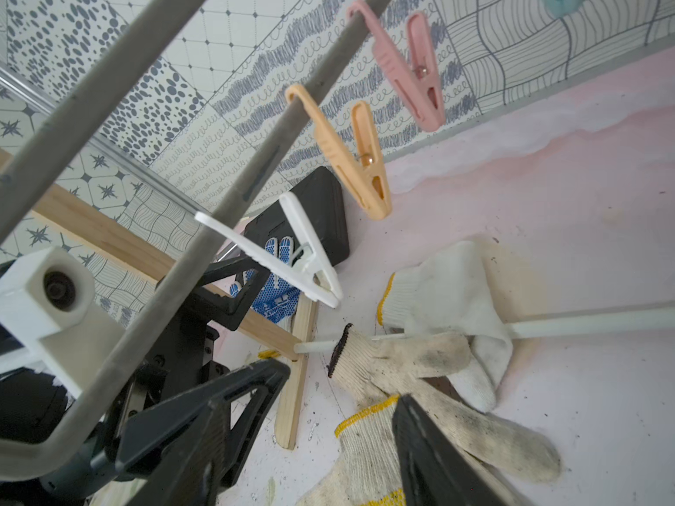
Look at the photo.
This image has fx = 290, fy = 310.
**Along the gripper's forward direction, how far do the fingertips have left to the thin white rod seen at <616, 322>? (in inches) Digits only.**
4.5

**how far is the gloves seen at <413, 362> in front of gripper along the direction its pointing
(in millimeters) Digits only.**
141

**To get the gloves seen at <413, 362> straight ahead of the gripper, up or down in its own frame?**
down

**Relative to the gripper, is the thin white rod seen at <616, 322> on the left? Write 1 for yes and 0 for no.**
0

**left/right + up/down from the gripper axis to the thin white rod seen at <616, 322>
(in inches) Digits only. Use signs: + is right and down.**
9.2, 2.3

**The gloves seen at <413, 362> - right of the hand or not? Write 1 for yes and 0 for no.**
1

